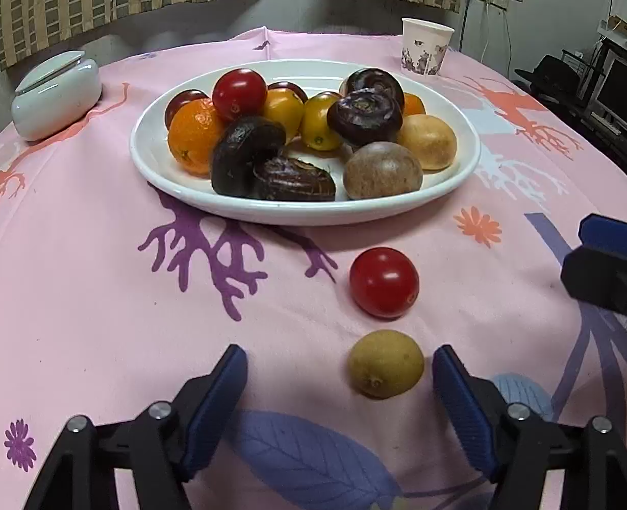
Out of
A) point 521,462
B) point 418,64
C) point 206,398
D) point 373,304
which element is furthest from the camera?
point 418,64

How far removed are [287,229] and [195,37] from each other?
954 millimetres

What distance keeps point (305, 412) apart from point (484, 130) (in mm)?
295

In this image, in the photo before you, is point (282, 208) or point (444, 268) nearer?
point (282, 208)

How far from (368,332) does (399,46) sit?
0.518 metres

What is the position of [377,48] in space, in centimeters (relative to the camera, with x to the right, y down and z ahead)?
(9.5, -33.2, 41.7)

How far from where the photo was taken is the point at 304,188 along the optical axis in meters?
0.139

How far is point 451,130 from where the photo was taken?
0.181 meters

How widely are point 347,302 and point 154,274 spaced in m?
0.096

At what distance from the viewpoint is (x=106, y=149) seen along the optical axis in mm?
211

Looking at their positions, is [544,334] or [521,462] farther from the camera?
[544,334]

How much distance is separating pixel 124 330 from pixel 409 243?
150 millimetres

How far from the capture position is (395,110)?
0.160 metres

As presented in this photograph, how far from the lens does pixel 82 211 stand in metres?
0.171

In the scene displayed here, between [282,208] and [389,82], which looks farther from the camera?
[389,82]

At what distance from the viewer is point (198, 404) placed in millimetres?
79

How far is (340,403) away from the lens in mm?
109

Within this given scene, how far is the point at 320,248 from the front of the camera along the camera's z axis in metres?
0.157

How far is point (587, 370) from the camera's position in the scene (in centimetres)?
11.0

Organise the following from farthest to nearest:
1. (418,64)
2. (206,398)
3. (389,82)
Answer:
1. (418,64)
2. (389,82)
3. (206,398)

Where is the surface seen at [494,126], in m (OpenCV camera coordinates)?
(0.186, -0.137, 0.270)

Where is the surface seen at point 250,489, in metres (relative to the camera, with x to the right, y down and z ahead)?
(-0.024, 0.081, 0.086)

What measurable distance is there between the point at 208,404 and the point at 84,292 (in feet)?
0.356
